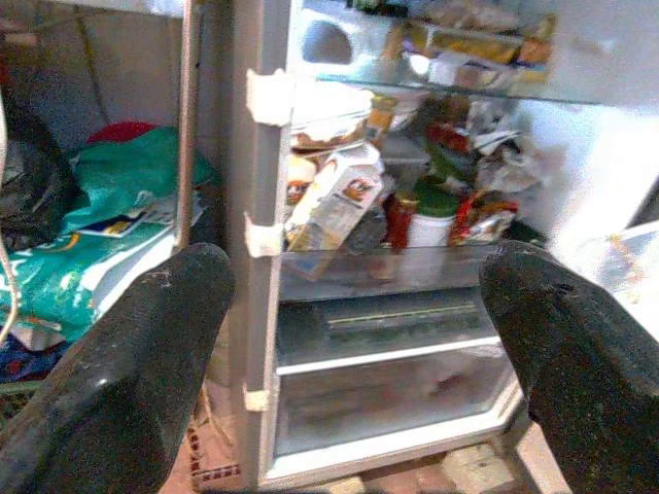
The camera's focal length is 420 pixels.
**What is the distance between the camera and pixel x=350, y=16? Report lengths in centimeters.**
48.3 centimeters

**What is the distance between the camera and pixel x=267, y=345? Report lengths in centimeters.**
52.8 centimeters

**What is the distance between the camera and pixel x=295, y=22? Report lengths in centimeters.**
33.9 centimeters

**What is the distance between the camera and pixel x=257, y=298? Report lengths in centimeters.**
48.3 centimeters

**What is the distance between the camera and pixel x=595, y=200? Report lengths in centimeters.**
63.7 centimeters

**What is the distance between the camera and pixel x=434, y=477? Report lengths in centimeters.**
85.9 centimeters

